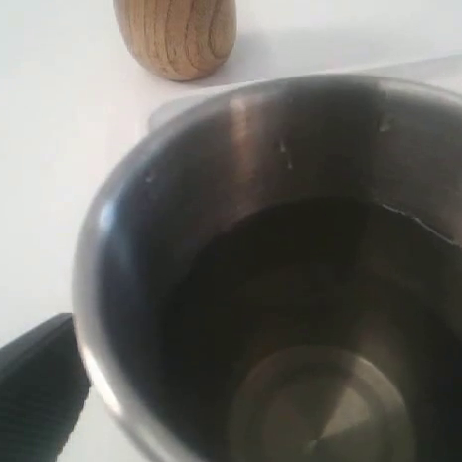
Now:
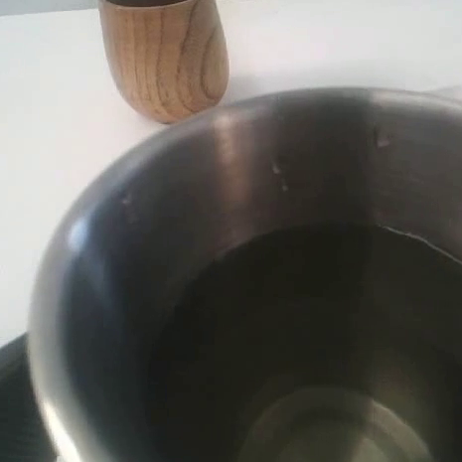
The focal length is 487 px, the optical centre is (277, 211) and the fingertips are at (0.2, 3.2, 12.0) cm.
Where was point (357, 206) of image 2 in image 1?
[357, 182]
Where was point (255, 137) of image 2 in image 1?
[265, 119]
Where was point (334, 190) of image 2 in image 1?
[336, 167]
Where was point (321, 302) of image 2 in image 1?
[318, 266]
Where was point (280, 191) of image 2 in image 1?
[286, 168]
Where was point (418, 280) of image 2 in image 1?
[408, 252]
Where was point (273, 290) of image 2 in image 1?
[275, 254]
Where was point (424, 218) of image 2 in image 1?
[417, 197]
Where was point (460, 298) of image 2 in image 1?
[444, 270]
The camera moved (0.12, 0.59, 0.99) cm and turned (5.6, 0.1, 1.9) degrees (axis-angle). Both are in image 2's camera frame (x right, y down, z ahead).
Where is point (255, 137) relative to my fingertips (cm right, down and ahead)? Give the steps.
Same point in image 1: (265, 119)
Lens distortion: small
Corrected for the turn = (265, 119) rotated by (-5.6, -0.1, -1.9) degrees = (262, 168)
Shift in y = 168 − 137 = 31 px
Pixels from centre = 168 − 211 = -43 px
Depth = (focal length × move down − pixels from centre × move ahead) / shift = (487 × 0.59 − (-43) × 0.99) / 31 = (287.33 − (-42.57)) / 31 = 329.9 / 31 = 10.6 cm
Right of the camera = (x − centre x) × depth / focal length = (255 − 277) × 10.6 / 487 = -0.5 cm
Down from the camera = (y − centre y) × depth / focal length = (137 − 211) × 10.6 / 487 = -1.6 cm
From the fingertips = (right, down, depth) − fingertips = (-0.5, -1.6, 10.6) − (0.2, 3.2, 12.0) = (-0.7, -4.8, -1.4) cm
Is that point where the fingertips would close? no
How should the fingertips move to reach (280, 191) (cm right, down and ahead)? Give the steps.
Same point in image 1: (286, 168)
Lens distortion: small
Corrected for the turn = (286, 168) rotated by (-5.6, -0.1, -1.9) degrees = (284, 215)
Shift in y = 215 − 191 = 24 px
Pixels from centre = 215 − 211 = 4 px
Depth = (focal length × move down − pixels from centre × move ahead) / shift = (487 × 0.59 − 4 × 0.99) / 24 = (287.33 − 3.96) / 24 = 283.37 / 24 = 11.8 cm
Right of the camera = (x − centre x) × depth / focal length = (280 − 277) × 11.8 / 487 = 0.1 cm
Down from the camera = (y − centre y) × depth / focal length = (191 − 211) × 11.8 / 487 = -0.5 cm
From the fingertips = (right, down, depth) − fingertips = (0.1, -0.5, 11.8) − (0.2, 3.2, 12.0) = (-0.1, -3.7, -0.2) cm
Is that point where the fingertips would close? no
